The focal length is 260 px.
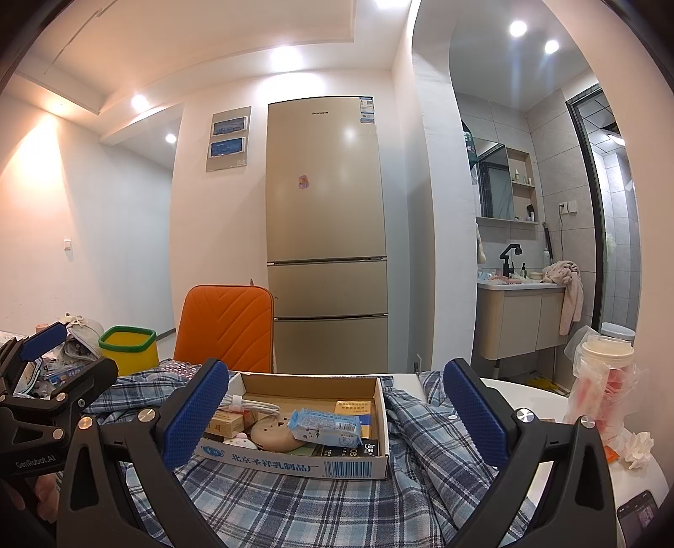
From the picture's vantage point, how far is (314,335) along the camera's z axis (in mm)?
1129

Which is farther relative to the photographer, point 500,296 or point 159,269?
point 159,269

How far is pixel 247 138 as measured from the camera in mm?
1533

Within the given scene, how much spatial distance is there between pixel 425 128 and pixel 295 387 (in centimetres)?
131.4

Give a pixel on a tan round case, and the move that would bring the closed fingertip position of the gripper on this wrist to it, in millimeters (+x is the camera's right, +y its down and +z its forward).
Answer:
[274, 436], offset (-77, 148, 140)

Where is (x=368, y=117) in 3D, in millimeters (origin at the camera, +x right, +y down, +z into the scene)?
(152, -790, 1040)

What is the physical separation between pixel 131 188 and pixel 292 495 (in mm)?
3383

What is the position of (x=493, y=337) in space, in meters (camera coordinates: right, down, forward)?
(0.862, 0.295, 1.219)

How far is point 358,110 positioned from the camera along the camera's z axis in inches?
40.73

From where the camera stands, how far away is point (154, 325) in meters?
2.717

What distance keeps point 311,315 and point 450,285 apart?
0.679 metres

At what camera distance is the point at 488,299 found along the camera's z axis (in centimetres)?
123.7

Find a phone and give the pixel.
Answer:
[640,518]

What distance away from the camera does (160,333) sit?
2.819m

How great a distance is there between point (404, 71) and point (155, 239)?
128.07 inches

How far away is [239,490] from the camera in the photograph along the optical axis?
0.647 feet

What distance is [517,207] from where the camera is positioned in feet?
4.991

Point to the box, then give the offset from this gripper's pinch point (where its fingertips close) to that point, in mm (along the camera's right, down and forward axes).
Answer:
(294, 461), offset (-46, 150, 94)

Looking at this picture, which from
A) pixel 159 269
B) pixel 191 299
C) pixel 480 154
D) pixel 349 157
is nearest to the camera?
pixel 191 299

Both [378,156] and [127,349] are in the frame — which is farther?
[378,156]

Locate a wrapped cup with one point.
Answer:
(602, 379)
